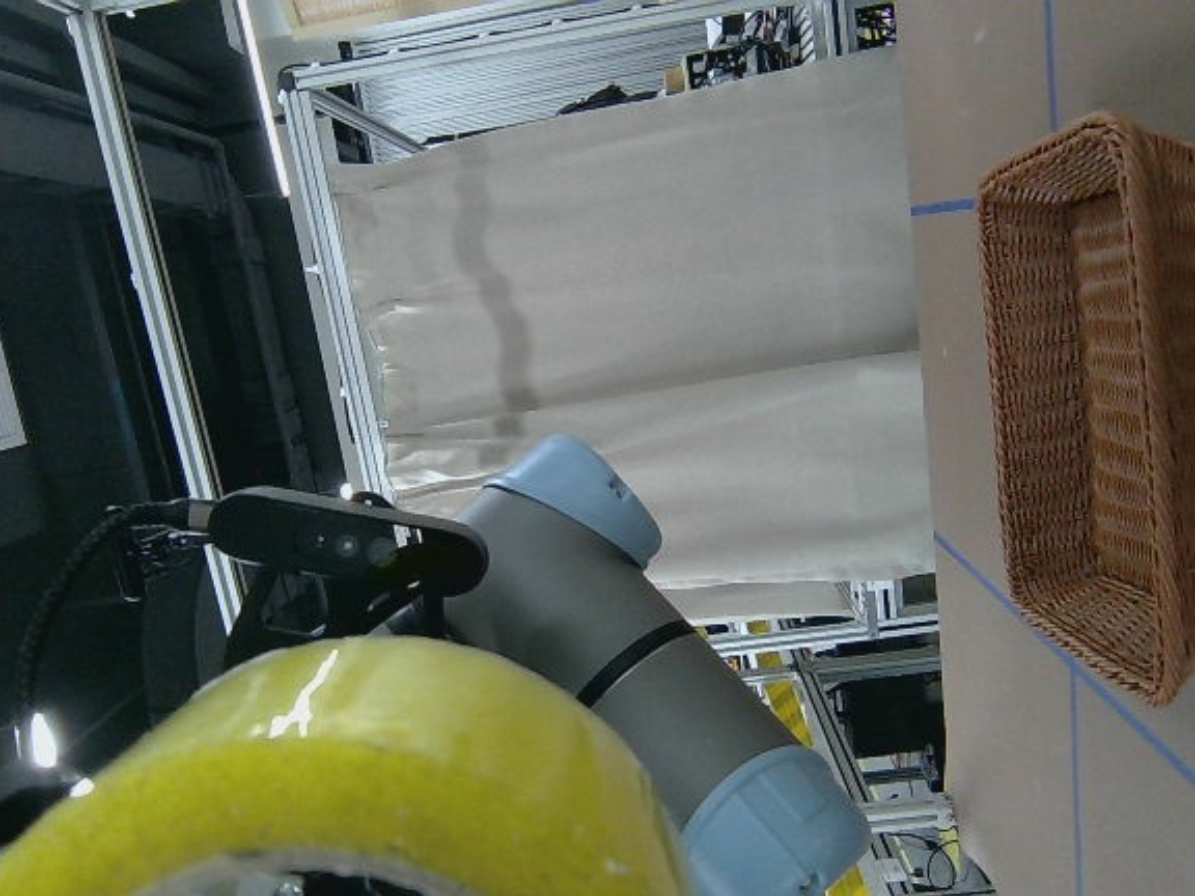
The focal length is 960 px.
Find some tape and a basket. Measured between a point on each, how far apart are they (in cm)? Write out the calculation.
Tape: pixel (409, 762), depth ≈ 11.3 cm
Basket: pixel (1104, 227), depth ≈ 65.1 cm
Offset across the image ≈ 43.8 cm
Depth offset = 65.1 - 11.3 = 53.8 cm
Straight-line distance = √(offset across the image² + depth offset²) = √(43.8² + 53.8²) = 69.4 cm
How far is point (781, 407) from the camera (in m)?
1.723
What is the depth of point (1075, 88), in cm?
69.5
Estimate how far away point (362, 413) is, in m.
1.799
